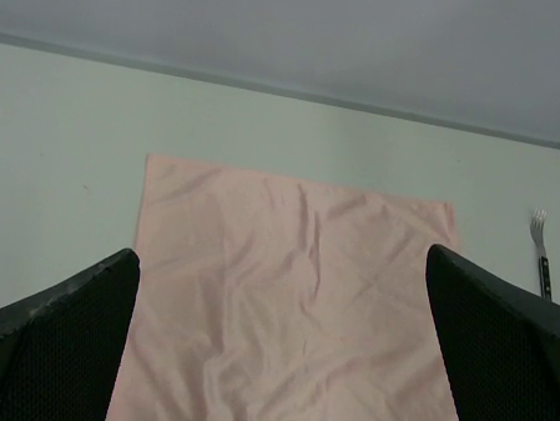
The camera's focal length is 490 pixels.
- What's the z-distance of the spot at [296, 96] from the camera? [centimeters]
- approx. 85.9 cm
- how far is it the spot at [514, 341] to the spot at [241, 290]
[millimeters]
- approx. 542 mm
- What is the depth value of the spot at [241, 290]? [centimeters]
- approx. 62.0 cm
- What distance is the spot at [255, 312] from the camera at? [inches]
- approx. 24.1 in
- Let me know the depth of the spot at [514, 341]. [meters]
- approx. 0.091 m
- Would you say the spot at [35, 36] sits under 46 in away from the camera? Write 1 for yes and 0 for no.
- 1
